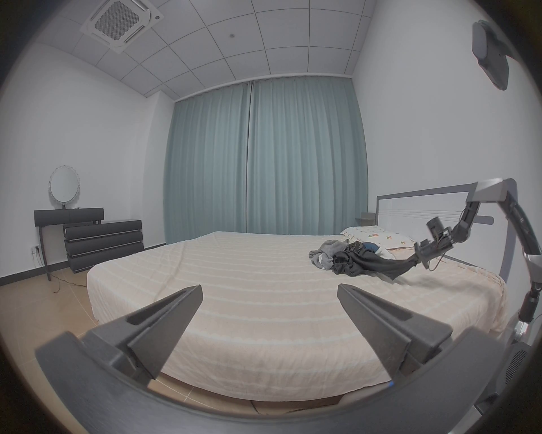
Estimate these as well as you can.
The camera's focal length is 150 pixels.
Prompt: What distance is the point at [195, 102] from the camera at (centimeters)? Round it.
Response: Around 212 centimeters

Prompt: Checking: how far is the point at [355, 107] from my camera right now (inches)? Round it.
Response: Around 66 inches

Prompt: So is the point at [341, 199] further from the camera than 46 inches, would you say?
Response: Yes

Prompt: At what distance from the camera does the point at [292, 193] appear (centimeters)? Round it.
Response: Around 191 centimeters

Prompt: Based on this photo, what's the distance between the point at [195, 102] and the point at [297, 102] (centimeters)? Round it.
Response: Around 187 centimeters

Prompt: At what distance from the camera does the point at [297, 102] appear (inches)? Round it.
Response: Around 72 inches

